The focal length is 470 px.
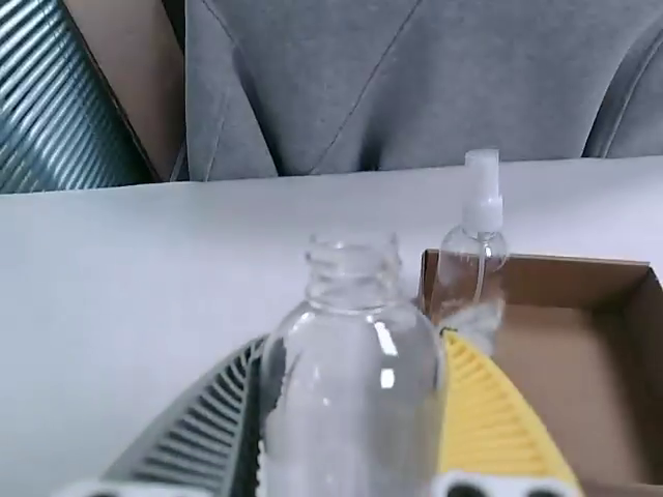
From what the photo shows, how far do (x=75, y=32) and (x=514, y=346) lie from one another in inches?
42.45

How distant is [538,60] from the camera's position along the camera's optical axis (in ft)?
1.338

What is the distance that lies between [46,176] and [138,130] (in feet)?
1.292

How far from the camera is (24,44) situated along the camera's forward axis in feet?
2.785

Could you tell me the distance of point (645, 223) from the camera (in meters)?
0.413

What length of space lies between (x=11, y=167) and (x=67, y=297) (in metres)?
0.575

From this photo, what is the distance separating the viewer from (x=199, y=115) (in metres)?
0.468

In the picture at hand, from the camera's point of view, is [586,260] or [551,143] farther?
[551,143]

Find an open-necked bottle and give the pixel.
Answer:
[352,393]

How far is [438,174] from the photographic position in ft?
1.545

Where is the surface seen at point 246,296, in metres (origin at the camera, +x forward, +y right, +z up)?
(0.379, -0.071, -0.039)

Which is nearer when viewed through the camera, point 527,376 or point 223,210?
point 527,376

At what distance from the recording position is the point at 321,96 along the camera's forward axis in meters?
0.445

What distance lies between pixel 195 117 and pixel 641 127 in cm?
44.8

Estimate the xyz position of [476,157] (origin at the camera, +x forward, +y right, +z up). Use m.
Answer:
(0.262, 0.080, 0.051)

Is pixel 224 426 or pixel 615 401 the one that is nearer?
pixel 224 426

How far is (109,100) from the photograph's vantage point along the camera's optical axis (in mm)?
1142

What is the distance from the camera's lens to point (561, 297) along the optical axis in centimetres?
35.3
